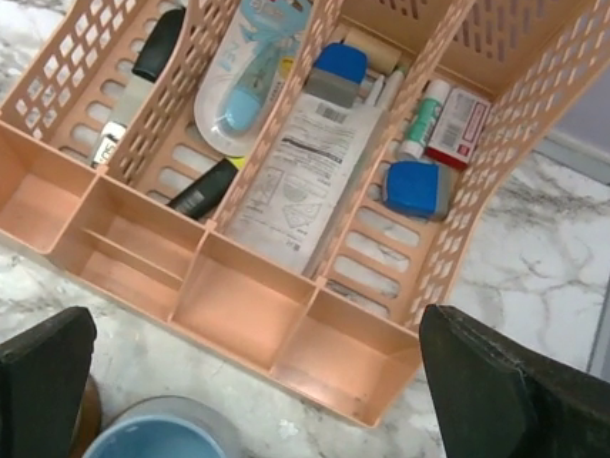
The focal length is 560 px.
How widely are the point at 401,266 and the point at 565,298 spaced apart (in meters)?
0.148

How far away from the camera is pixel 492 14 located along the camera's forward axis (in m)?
0.443

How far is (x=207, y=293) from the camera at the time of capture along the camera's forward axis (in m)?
0.409

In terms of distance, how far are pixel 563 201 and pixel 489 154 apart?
0.119 metres

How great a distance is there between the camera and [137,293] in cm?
41.3

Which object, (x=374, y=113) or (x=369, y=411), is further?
(x=374, y=113)

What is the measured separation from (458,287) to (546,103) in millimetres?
167

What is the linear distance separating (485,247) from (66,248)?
337mm

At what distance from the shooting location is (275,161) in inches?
18.22

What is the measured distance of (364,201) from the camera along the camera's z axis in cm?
47.7

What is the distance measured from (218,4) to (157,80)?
7.4 cm

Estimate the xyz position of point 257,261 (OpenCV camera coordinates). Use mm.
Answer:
(-32, 22, 372)

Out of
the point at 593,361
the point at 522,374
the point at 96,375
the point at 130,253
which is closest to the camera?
the point at 522,374

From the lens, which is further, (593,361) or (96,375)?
(593,361)

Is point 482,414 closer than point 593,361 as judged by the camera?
Yes

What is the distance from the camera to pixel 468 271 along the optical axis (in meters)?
0.479

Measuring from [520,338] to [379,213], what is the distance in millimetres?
157

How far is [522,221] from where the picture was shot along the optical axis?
50.3 centimetres

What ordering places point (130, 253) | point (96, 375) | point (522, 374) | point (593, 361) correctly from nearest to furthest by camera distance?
point (522, 374)
point (130, 253)
point (96, 375)
point (593, 361)

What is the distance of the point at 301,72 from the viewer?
42.4cm

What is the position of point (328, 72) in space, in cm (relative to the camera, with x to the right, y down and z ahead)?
(1.9, -13.1, 47.7)

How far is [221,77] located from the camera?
462 mm

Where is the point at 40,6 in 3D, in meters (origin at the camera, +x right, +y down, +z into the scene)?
(-0.232, -0.195, 0.485)
